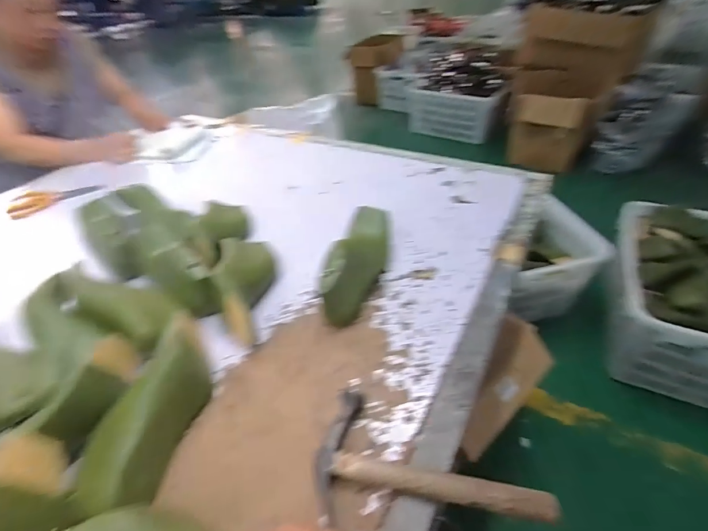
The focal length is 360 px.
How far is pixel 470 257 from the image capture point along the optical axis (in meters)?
0.704

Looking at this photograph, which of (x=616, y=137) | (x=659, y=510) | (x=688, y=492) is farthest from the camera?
(x=616, y=137)

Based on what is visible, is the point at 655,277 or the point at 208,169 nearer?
the point at 208,169

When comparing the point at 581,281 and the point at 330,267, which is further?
the point at 581,281

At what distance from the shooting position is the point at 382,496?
1.180ft

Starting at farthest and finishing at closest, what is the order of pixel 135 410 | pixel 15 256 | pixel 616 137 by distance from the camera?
pixel 616 137, pixel 15 256, pixel 135 410

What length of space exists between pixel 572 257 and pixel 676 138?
50.47 inches

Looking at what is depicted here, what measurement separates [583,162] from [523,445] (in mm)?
1996

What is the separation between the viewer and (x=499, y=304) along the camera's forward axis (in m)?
0.536

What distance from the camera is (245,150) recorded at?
1.010 m

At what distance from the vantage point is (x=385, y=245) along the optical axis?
625 mm

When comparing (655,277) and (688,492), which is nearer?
(688,492)

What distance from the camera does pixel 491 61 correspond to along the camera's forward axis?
7.702 ft

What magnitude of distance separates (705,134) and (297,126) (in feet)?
7.205

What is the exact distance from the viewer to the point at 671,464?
0.968 meters

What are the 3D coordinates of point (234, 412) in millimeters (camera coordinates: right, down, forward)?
(-141, 175, 432)

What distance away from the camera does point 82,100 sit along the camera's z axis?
47.56 inches

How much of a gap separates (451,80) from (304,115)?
1744 mm

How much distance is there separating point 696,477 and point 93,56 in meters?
2.130

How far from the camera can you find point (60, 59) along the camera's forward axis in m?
1.102

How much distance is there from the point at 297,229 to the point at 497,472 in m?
0.974

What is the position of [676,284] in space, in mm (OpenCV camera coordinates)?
(1106, 64, 1247)

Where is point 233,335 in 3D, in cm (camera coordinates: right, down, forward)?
(-16.6, 9.6, 50.0)
